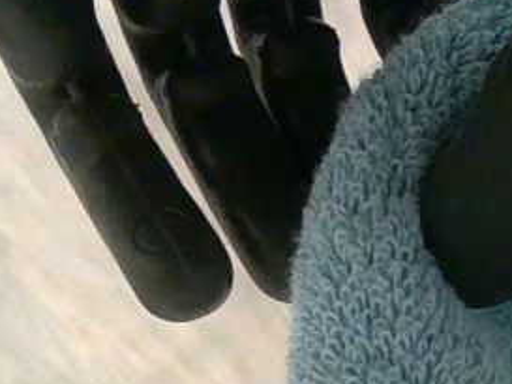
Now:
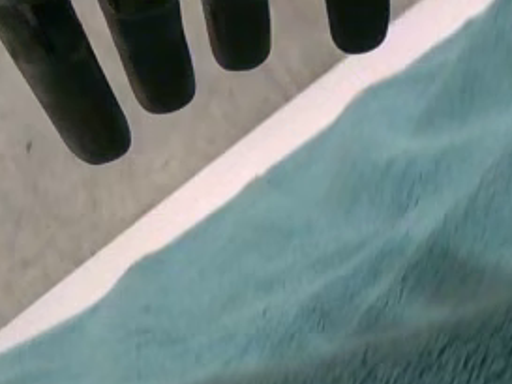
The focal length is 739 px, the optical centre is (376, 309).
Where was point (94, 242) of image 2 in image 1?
out of view
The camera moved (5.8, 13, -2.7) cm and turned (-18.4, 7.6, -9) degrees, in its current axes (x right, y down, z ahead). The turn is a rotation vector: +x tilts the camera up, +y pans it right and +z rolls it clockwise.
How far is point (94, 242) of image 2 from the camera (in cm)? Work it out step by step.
In image 1: out of view, so can't triangulate
Depth ≈ 62.8 cm
